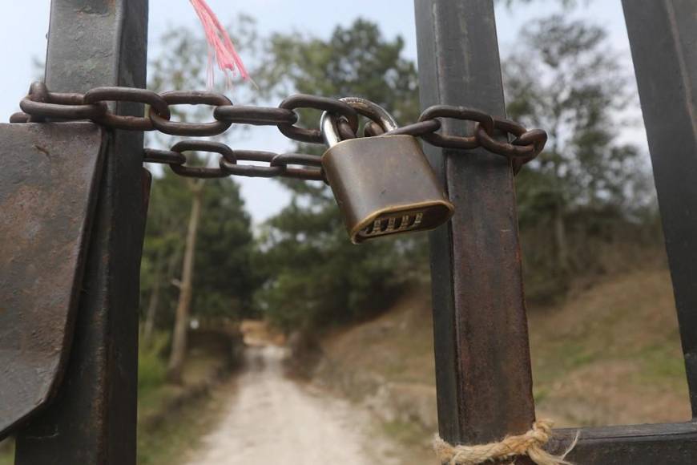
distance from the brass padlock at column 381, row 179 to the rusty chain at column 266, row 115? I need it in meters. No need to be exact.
0.07 meters.
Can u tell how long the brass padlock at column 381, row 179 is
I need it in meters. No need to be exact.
0.07 meters.
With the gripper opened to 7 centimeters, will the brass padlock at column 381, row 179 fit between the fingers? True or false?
True.
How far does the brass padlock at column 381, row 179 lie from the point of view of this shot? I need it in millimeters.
304 millimeters.
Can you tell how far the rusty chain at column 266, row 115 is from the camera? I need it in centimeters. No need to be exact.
32 centimeters.
